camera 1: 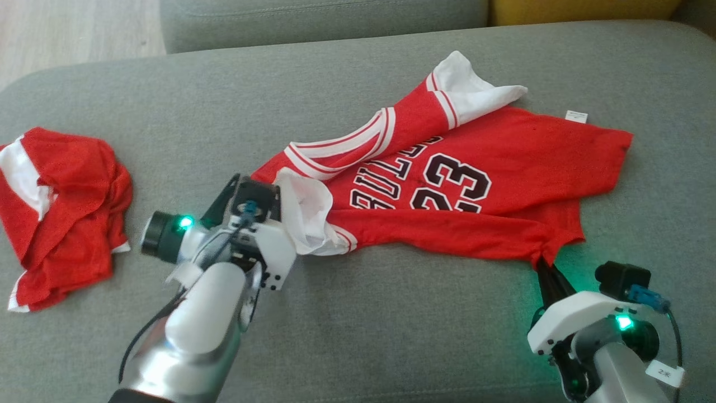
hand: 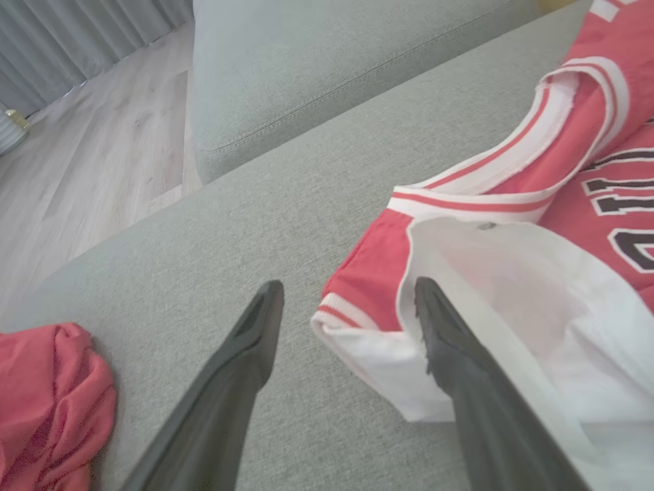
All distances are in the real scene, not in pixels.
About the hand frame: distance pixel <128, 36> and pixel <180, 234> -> ~354.8 centimeters
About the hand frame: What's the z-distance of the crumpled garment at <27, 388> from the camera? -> ~18.5 centimeters
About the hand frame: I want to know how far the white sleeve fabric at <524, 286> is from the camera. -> ~11.3 centimeters
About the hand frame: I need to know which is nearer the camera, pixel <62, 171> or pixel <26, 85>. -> pixel <62, 171>
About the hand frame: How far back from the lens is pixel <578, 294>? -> ~10.3 centimeters
